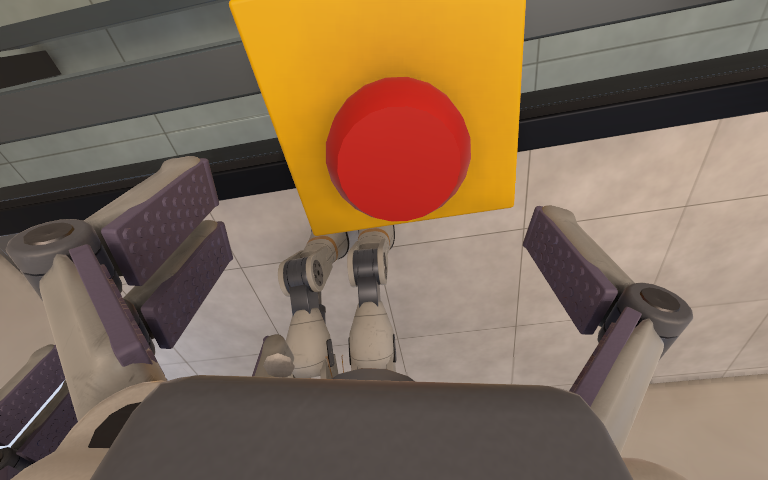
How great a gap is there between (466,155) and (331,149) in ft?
0.146

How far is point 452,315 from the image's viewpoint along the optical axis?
1.504 m

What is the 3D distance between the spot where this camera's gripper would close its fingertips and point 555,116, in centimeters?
13.3

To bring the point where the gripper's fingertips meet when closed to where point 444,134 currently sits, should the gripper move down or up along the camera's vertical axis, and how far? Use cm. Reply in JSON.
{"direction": "up", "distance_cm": 2.4}

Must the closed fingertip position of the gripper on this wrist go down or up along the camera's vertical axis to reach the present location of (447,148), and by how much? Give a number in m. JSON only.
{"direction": "up", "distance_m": 0.020}

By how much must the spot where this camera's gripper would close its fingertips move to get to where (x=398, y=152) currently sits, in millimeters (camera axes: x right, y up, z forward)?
(7, 19, -27)

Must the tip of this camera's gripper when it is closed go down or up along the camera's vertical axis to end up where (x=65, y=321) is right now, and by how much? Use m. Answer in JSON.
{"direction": "down", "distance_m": 0.023}

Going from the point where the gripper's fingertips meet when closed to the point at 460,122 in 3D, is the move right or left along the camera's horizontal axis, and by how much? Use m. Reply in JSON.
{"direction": "right", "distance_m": 0.027}

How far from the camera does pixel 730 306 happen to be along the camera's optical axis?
4.792ft

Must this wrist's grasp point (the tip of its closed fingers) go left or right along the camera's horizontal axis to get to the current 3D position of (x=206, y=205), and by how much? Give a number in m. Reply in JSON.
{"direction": "left", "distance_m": 0.060}

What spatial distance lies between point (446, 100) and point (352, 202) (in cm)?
4.4

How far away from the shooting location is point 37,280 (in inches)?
2.87

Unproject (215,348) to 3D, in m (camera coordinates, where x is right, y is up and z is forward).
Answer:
(-0.832, -0.535, 1.654)

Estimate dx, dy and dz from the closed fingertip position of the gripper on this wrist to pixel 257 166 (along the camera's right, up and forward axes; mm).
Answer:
(-77, 38, 79)

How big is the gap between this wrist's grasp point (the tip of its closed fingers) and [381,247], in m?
0.691

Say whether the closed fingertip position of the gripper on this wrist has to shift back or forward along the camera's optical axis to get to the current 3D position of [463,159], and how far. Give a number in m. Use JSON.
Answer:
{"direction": "back", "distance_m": 0.023}

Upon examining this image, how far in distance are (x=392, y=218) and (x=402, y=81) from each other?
0.146ft

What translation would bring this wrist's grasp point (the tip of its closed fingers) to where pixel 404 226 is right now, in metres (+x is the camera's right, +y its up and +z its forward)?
(0.078, 0.041, 1.090)

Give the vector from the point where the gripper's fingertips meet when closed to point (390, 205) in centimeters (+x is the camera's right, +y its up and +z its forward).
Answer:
(0.5, 0.4, -1.6)

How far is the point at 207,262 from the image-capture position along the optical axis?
12.1cm
